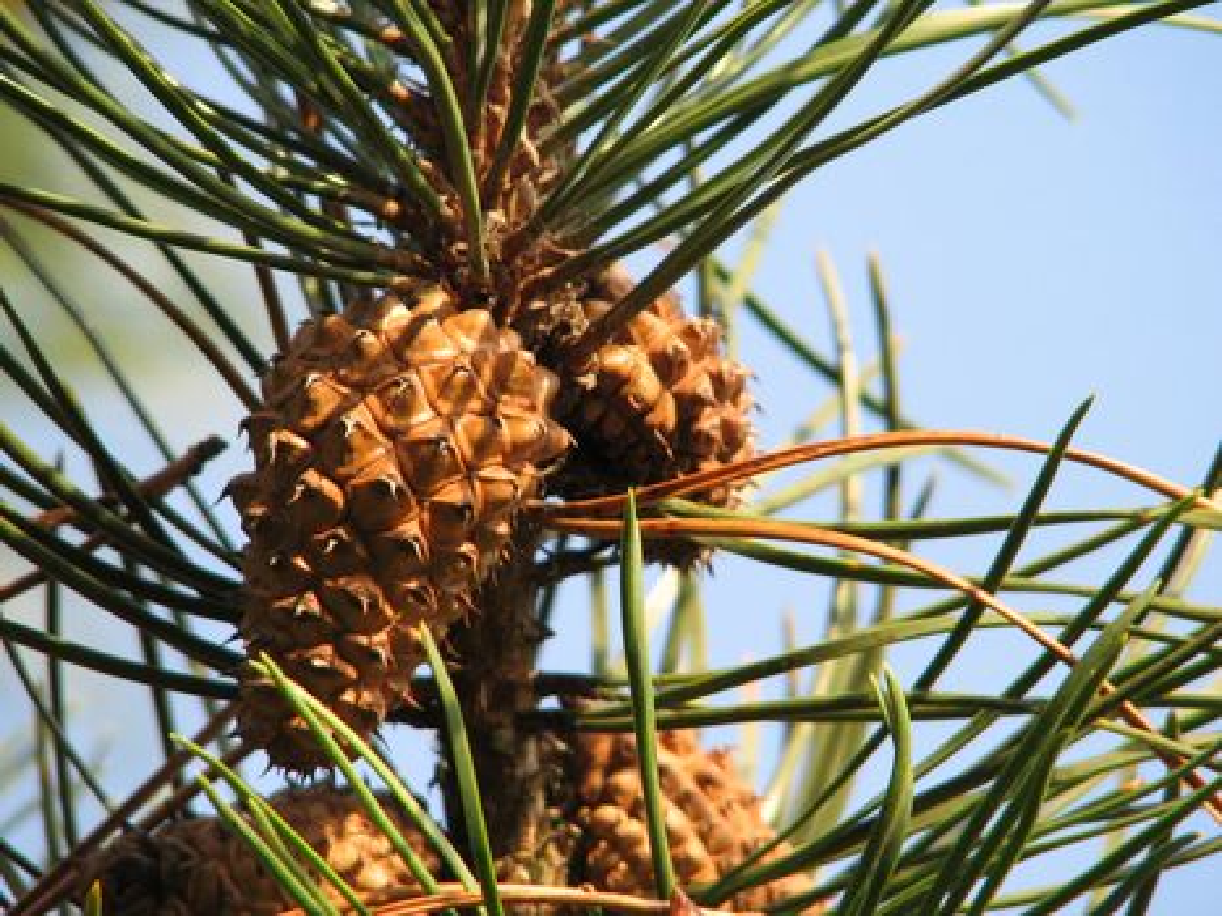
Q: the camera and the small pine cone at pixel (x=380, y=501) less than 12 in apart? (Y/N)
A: N
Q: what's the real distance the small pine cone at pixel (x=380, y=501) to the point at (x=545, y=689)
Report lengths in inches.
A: 3.0 in
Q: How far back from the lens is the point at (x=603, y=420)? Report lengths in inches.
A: 18.2 in
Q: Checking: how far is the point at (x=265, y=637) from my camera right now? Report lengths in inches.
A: 16.2 in
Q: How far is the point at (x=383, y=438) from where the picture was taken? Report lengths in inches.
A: 16.5 in
